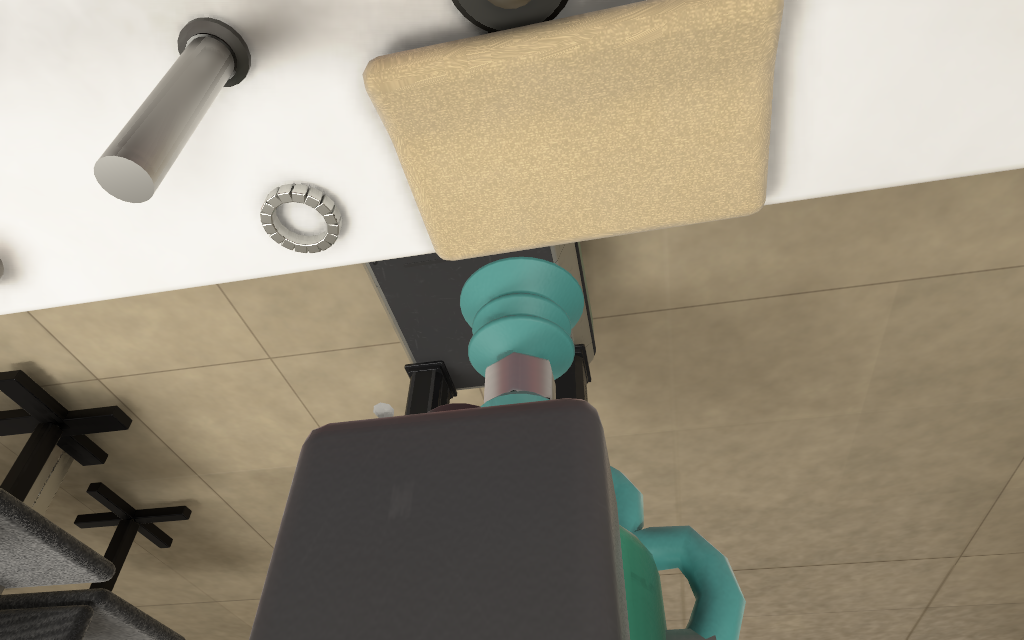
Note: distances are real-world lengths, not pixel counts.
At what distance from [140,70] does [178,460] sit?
2276 millimetres

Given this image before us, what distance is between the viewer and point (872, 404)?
2.17m

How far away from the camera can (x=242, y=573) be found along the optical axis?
325.3 cm

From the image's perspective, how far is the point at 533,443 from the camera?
64 mm

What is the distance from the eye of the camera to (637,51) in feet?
1.62

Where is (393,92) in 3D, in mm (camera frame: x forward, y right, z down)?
(522, -92, -177)

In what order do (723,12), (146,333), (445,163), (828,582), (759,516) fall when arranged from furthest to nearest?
(828,582) → (759,516) → (146,333) → (445,163) → (723,12)

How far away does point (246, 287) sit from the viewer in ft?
6.04

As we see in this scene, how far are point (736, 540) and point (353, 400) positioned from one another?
1769mm

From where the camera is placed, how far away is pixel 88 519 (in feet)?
8.86

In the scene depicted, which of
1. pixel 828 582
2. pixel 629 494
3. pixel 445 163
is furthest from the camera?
pixel 828 582

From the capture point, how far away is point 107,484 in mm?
2649

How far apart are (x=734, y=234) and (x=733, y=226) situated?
0.087ft

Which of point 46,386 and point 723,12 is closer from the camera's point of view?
point 723,12

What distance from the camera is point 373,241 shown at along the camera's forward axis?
0.69 meters

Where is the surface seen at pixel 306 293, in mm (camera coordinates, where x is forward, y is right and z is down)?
(1852, -567, -73)

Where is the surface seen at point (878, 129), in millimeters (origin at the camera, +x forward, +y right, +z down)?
(589, 321, -167)

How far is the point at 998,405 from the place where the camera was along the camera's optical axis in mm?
2155

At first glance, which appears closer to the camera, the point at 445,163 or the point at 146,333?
the point at 445,163

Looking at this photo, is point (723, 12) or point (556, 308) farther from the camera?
point (723, 12)

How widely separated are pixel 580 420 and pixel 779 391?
7.337ft

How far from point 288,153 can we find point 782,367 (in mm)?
1778

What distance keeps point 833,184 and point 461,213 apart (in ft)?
1.15
